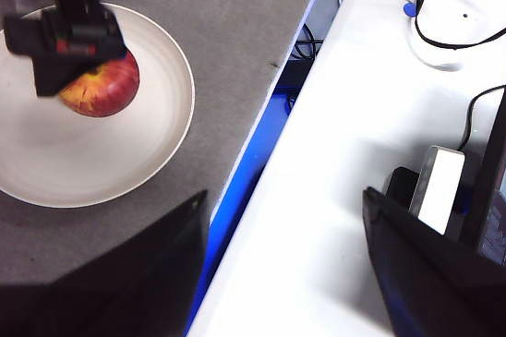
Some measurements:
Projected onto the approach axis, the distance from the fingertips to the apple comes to 0.234 metres.
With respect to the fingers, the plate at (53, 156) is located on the left.
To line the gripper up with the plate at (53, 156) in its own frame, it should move 0.209 metres left and 0.093 metres down.
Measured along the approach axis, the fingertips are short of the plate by 0.227 metres.
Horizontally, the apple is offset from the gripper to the left.
